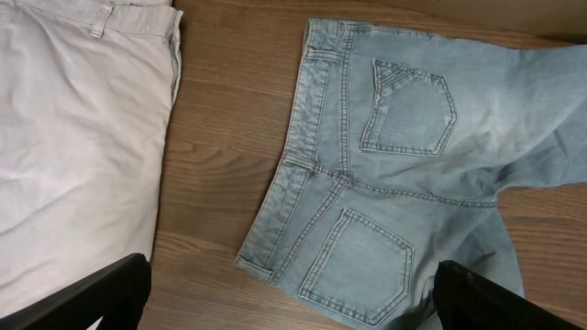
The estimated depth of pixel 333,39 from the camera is 426 millimeters.
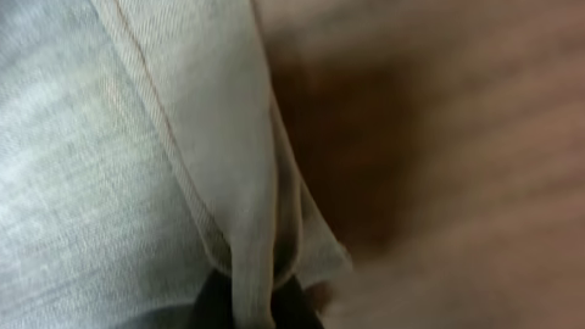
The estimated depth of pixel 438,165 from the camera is 99 millimeters.
